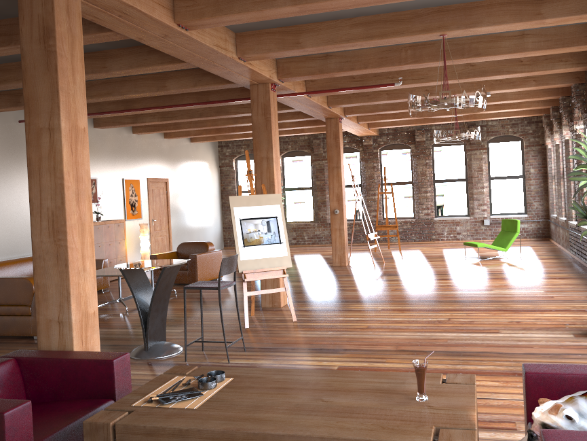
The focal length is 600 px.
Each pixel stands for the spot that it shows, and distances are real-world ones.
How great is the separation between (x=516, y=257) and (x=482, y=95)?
737 centimetres

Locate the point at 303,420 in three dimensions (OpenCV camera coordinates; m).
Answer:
(0.04, 0.88, 2.67)

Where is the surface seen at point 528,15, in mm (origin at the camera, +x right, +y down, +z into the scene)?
(2322, -2014, 5825)

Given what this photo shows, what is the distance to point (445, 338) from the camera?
6.16m

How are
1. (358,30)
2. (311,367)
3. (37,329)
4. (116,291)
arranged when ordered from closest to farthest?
1. (37,329)
2. (311,367)
3. (358,30)
4. (116,291)

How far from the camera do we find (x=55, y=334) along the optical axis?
4098 mm

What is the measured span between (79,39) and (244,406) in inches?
111

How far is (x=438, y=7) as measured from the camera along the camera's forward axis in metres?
6.06

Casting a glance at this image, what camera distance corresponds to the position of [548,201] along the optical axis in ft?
51.5

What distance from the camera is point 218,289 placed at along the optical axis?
568 centimetres

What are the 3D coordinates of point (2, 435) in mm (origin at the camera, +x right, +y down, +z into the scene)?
(-1361, 1002, 2872)

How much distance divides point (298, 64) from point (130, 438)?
617cm

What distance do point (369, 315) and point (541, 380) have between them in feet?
14.8

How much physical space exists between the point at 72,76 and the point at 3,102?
20.2 feet

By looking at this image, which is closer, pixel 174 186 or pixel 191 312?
pixel 191 312

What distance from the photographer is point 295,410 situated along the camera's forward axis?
279cm

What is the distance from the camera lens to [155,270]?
11200mm

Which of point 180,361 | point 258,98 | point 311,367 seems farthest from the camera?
point 258,98

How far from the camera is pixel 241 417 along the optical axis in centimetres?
275

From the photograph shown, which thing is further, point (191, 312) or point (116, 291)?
point (116, 291)

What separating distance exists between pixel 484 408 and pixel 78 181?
3202mm

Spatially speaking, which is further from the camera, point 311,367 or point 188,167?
point 188,167

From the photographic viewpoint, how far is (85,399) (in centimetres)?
374
